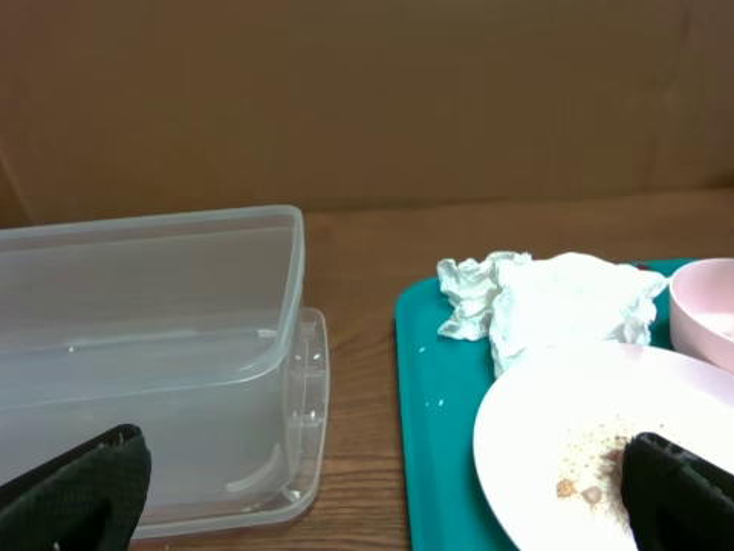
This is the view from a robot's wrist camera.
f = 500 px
Q: which is deeper the spot at (653,343) or the spot at (361,462)
Format: JSON
A: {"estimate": "spot at (653,343)"}
Q: Give me the depth of the spot at (728,495). [cm] Format: JSON
A: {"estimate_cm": 6.6}
Q: the depth at the spot at (269,371) (cm)? Format: JSON
A: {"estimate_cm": 21.7}
Q: How far is the spot at (733,306) from where the picture was taken (cm)? Format: JSON
A: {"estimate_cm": 35.3}
Q: Let me know the depth of the spot at (168,400). [cm] Format: JSON
A: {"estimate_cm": 21.8}
